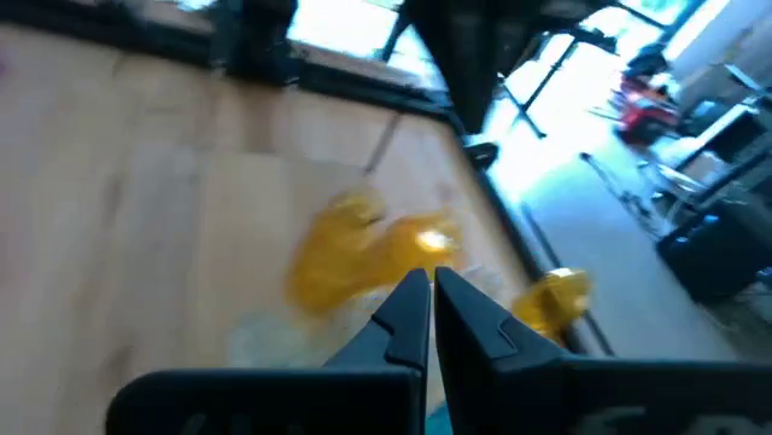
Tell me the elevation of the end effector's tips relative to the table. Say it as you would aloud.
Two hundred sixty-nine millimetres.

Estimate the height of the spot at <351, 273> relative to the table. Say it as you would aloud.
One hundred six millimetres.

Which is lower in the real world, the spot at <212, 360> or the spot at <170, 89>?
The spot at <170, 89>.

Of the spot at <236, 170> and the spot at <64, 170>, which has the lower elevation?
The spot at <64, 170>.

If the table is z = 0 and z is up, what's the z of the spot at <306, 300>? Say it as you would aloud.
Fifty-seven millimetres.

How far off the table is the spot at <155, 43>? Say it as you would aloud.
Seventeen millimetres.

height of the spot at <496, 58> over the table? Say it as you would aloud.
Two hundred eighty-eight millimetres.

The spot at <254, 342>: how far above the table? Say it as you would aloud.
Forty-six millimetres.

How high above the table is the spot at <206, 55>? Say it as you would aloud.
Sixteen millimetres.

